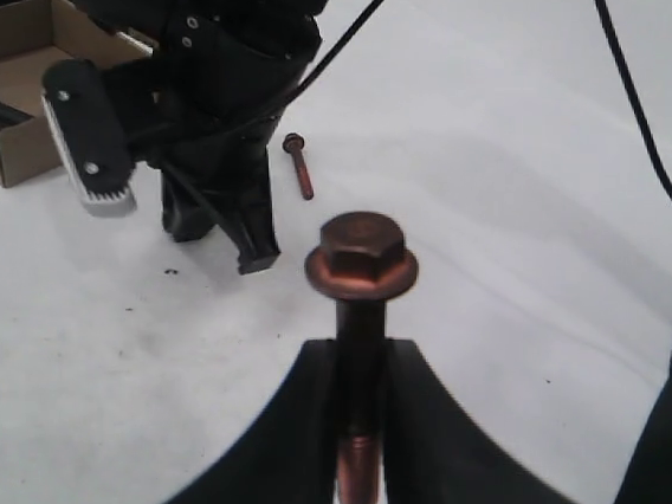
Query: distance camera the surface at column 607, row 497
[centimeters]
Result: 34.5 centimeters.
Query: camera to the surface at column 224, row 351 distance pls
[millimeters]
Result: 355 millimeters.
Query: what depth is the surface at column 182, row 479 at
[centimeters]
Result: 30.0 centimeters.
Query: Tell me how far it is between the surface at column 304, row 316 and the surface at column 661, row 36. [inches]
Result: 20.7 inches.
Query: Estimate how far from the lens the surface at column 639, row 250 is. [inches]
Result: 20.6 inches.
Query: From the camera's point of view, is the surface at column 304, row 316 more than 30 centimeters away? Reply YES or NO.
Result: YES.
